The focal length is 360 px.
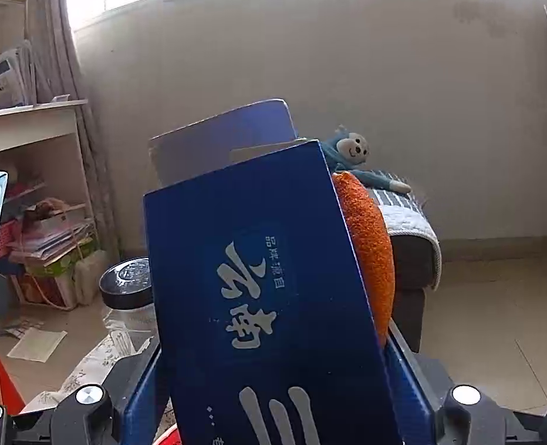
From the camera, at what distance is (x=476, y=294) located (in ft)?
3.279

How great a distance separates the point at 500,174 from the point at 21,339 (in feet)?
5.826

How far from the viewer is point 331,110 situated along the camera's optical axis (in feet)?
3.794

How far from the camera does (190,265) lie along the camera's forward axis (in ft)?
0.316

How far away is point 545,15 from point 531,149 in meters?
0.531

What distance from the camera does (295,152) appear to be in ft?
0.325

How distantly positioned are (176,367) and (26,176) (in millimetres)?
1465

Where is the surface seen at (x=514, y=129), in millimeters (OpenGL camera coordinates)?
(849, 336, -1049)

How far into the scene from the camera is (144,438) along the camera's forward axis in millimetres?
73

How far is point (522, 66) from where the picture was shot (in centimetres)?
96.9

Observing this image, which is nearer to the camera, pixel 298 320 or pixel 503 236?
pixel 298 320

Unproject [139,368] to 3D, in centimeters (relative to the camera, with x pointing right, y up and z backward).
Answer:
(-3.6, -3.9, -8.7)

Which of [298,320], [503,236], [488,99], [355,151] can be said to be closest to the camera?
[298,320]

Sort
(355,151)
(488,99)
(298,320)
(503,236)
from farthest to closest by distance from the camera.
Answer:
1. (503,236)
2. (488,99)
3. (355,151)
4. (298,320)

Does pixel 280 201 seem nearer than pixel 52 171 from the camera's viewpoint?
Yes

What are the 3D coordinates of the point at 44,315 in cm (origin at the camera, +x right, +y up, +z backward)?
(-85.8, -34.0, -112.6)

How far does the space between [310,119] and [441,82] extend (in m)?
0.468

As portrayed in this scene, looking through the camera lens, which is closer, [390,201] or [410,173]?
[390,201]

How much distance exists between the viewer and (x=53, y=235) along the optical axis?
3.566 feet

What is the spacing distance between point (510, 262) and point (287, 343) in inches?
54.73

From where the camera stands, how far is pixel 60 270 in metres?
1.116

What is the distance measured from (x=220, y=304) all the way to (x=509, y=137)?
4.353 ft

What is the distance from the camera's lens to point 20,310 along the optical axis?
3.832 ft
